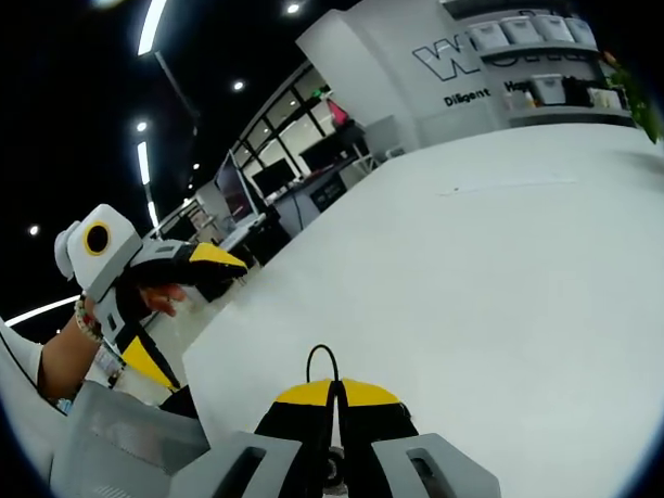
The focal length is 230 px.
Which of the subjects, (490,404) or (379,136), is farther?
(379,136)

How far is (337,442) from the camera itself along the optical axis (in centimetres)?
13.8

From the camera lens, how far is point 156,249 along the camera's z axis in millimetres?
161

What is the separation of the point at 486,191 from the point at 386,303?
0.935ft

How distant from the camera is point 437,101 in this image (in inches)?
62.50

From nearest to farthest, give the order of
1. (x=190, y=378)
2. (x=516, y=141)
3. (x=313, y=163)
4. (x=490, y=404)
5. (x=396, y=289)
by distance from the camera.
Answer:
(x=490, y=404), (x=396, y=289), (x=190, y=378), (x=516, y=141), (x=313, y=163)

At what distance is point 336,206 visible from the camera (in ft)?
2.430

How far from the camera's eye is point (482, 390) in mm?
117

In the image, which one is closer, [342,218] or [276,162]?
[342,218]

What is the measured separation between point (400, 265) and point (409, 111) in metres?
2.051

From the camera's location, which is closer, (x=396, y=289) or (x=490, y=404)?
(x=490, y=404)

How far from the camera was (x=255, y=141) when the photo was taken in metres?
3.975

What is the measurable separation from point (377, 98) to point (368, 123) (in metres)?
0.288

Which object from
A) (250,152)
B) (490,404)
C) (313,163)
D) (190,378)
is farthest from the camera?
(250,152)

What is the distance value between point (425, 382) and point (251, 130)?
4.679m

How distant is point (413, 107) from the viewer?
5.653 feet

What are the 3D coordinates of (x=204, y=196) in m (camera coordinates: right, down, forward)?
(-2.875, -1.222, 4.550)

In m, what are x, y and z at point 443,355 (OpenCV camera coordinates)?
(0.094, 0.088, 0.163)

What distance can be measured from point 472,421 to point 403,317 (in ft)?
0.438

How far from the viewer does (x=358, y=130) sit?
6.837 ft

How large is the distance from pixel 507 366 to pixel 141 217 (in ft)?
17.833

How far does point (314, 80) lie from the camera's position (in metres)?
2.720

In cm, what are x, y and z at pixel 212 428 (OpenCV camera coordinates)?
(-16.2, 23.2, 20.3)
